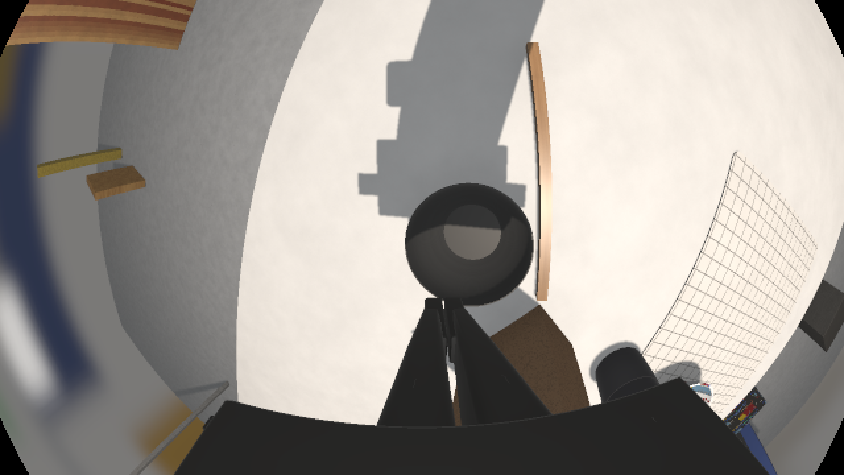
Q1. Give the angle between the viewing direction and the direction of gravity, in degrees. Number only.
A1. 22

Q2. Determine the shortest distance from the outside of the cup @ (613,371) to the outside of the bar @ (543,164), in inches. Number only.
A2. 4.5

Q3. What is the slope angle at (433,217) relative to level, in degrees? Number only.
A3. 56

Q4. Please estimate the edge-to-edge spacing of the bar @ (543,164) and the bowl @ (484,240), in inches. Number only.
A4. 1.0

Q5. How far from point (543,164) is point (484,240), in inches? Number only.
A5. 3.3

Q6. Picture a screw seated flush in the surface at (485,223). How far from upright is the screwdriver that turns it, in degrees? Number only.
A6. 0

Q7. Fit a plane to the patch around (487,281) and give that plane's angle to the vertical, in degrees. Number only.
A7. 29

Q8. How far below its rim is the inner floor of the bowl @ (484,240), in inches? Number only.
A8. 1.7

